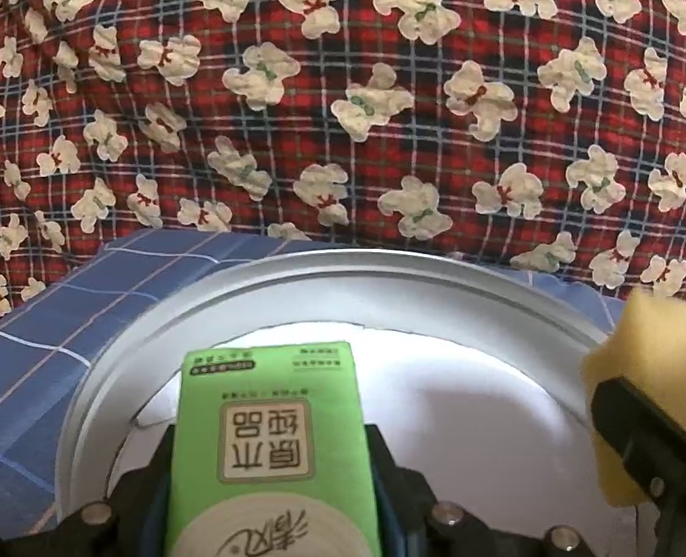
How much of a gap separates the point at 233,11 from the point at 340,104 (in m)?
0.147

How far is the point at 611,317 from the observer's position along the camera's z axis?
1.192 feet

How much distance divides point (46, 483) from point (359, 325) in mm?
225

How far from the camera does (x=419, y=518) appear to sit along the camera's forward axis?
75 mm

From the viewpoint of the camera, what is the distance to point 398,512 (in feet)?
0.251

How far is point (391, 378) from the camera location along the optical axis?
251mm

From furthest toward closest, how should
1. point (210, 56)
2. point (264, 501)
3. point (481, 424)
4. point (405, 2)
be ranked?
1. point (210, 56)
2. point (405, 2)
3. point (481, 424)
4. point (264, 501)

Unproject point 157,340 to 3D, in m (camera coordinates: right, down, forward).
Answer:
(-0.096, 0.031, 0.197)

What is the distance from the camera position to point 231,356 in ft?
0.363

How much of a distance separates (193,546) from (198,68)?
1.406 ft

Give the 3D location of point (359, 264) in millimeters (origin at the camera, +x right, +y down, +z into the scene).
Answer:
(11, -9, 279)

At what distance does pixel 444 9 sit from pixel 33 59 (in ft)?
1.778

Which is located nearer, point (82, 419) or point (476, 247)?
point (82, 419)

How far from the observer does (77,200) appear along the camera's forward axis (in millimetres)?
502

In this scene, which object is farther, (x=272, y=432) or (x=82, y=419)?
(x=82, y=419)

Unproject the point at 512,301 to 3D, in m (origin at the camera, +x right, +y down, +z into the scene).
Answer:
(0.113, 0.012, 0.256)

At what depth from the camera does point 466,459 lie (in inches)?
7.70

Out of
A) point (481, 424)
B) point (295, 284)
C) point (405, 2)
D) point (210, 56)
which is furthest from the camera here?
point (210, 56)

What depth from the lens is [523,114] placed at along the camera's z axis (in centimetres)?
35.3

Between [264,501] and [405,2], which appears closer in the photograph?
[264,501]

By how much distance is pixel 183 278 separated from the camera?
36.0cm

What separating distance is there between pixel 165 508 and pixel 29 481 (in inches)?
5.67

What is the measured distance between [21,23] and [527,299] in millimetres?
694
